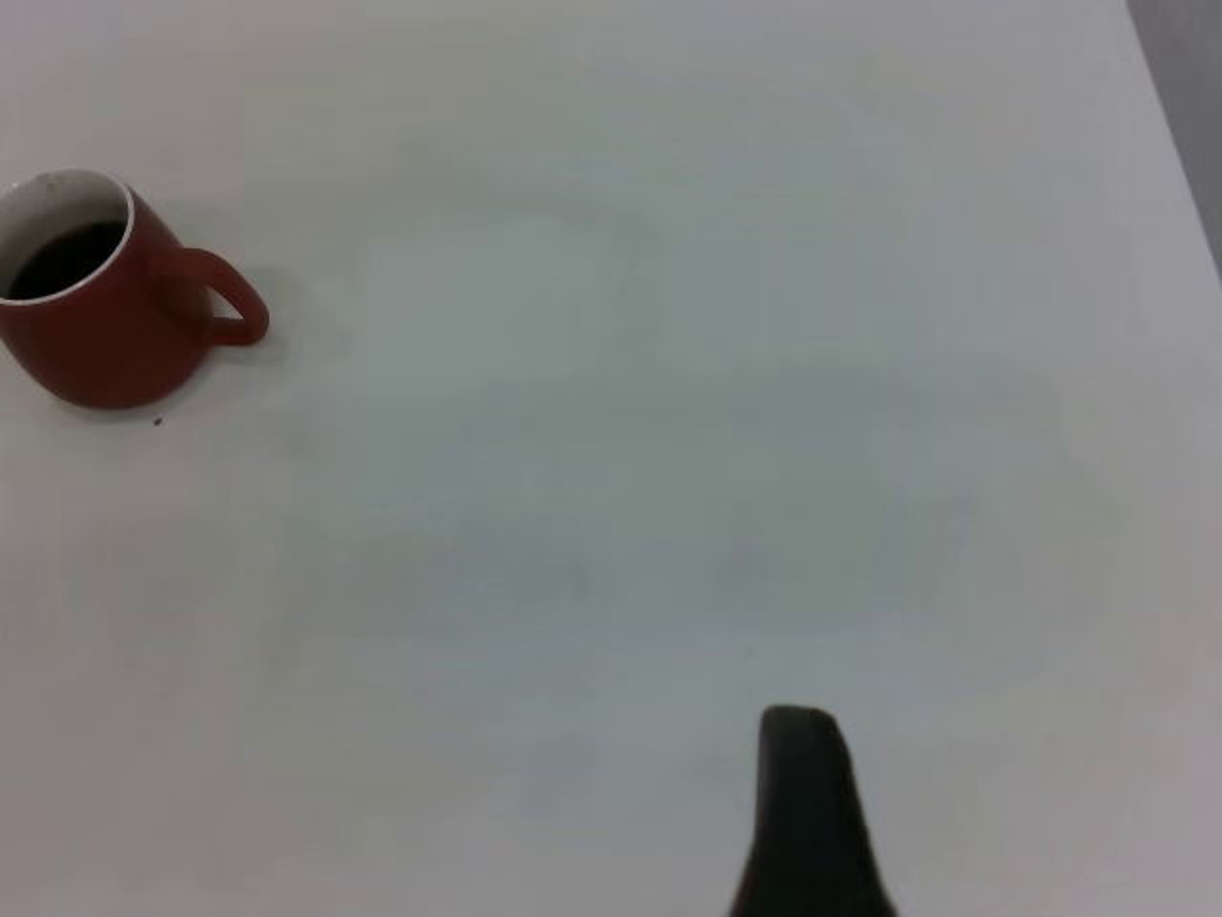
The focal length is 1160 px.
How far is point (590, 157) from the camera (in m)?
0.659
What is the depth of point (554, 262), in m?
0.621
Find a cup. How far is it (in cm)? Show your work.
Position in the image: (107, 318)
Endpoints: (42, 386), (165, 223)
Apparent span = √((165 - 42)² + (386 - 223)²) = 204 px
Actual span ≈ 10.1 cm
Distance = focal length × actual span / apparent span = 1160 × 10.1 / 204 = 57.4 cm
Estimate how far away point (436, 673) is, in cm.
50.8
